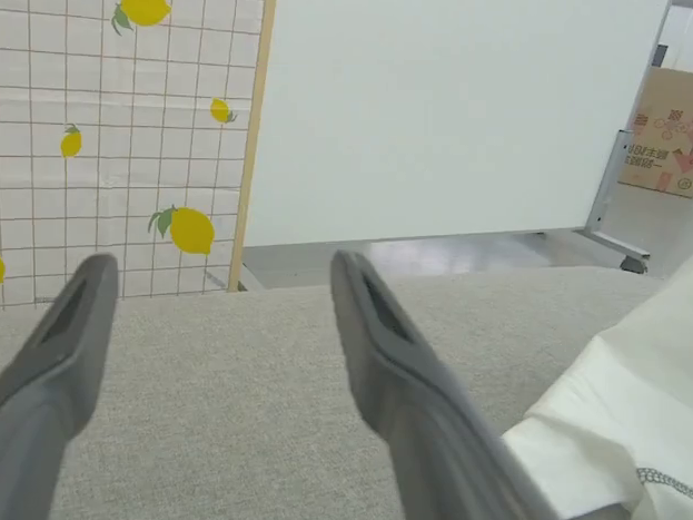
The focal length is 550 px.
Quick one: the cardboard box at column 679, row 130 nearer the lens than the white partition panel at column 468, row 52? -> no
